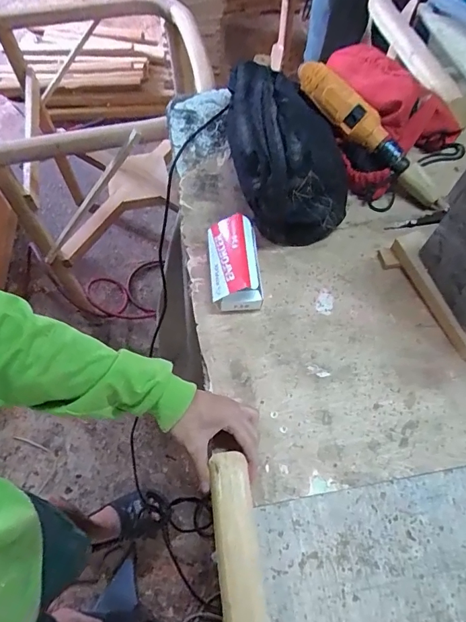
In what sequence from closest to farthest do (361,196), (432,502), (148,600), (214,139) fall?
(432,502) < (361,196) < (214,139) < (148,600)

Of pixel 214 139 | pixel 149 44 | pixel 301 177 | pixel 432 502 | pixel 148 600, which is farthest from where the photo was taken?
pixel 149 44

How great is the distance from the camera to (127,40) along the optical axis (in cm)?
211.6

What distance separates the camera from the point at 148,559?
1.123 metres

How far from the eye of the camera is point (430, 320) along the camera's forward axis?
0.618 metres

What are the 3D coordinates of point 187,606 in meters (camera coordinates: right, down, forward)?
(-0.116, 0.765, 1.069)

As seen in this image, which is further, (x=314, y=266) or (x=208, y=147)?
(x=208, y=147)

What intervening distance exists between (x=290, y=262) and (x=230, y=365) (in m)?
0.191

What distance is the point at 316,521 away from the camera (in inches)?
19.51

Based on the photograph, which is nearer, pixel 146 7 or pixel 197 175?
pixel 197 175

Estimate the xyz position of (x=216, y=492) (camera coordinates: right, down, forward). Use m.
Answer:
(-0.019, 0.210, 0.480)

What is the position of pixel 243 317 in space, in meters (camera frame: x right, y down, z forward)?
(0.015, 0.010, 0.621)

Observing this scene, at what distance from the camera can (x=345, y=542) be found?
485 mm

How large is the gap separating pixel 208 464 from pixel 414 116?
2.209ft

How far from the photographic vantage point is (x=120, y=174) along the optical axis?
1351 millimetres

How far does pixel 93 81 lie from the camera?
6.740ft

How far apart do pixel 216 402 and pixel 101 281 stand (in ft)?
3.735

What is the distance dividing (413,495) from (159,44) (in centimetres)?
225.6

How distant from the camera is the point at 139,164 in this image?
1.353m

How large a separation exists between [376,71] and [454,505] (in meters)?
0.759

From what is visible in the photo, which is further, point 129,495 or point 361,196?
point 129,495

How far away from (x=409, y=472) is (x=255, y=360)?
0.243 meters

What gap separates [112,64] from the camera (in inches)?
81.02
